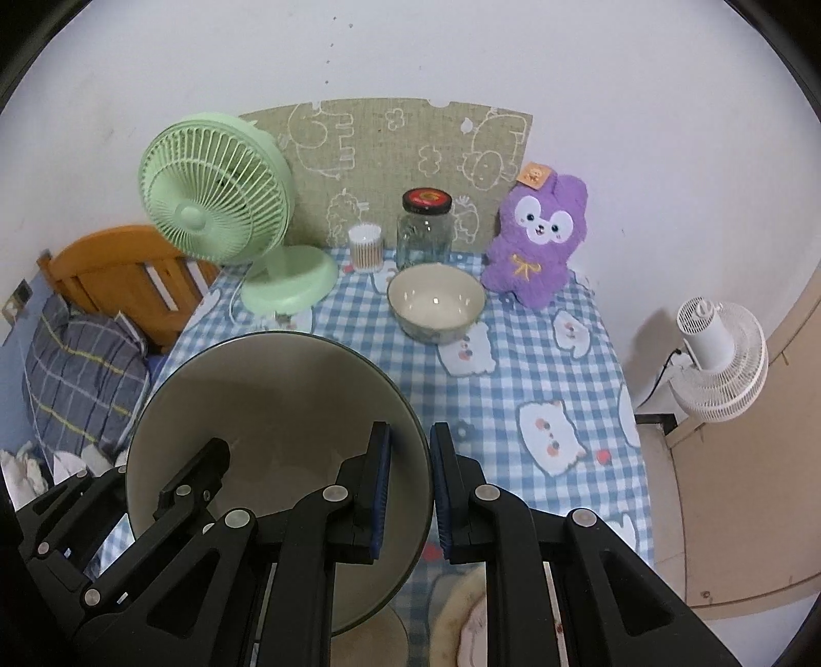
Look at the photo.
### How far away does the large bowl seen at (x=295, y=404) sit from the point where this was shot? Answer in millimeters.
149 mm

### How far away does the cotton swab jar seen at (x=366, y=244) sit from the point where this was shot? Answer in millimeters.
472 mm

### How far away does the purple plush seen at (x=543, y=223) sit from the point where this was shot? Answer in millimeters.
400 mm

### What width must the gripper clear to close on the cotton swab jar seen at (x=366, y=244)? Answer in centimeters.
5.4 cm

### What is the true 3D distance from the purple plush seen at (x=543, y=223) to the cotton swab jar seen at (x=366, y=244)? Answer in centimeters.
27.1 cm

